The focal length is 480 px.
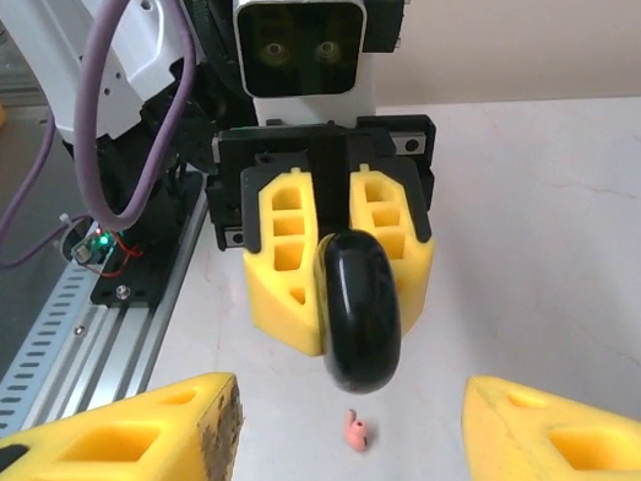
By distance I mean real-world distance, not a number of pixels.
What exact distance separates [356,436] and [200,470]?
1.001 ft

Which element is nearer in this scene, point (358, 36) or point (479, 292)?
point (358, 36)

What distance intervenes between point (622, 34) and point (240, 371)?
0.67 meters

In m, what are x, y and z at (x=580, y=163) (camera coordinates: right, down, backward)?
(0.307, -0.091, -0.550)

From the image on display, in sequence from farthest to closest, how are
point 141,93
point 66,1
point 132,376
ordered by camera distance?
point 132,376 → point 66,1 → point 141,93

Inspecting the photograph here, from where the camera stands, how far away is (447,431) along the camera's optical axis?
363 mm

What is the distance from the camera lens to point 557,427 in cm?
6.9

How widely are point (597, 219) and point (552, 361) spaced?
0.610 ft

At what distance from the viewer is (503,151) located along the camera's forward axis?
58.1cm

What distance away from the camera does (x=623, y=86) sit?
699mm

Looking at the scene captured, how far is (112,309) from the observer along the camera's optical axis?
480 mm

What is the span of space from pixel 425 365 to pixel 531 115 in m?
0.40

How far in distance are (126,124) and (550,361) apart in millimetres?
415

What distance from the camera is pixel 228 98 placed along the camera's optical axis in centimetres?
29.8

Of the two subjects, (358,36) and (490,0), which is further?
(490,0)

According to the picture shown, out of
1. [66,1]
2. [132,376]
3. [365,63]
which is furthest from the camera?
[132,376]

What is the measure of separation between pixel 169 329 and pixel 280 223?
1.071 feet

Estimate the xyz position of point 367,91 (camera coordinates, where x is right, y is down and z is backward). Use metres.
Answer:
(0.020, -0.063, -0.202)

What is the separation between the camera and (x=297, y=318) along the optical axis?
0.490ft

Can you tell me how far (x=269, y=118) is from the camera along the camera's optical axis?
8.17 inches

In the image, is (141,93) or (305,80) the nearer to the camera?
(305,80)

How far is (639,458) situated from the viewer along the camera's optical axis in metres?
0.06

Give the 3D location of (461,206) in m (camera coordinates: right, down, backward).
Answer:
(0.156, -0.037, -0.523)
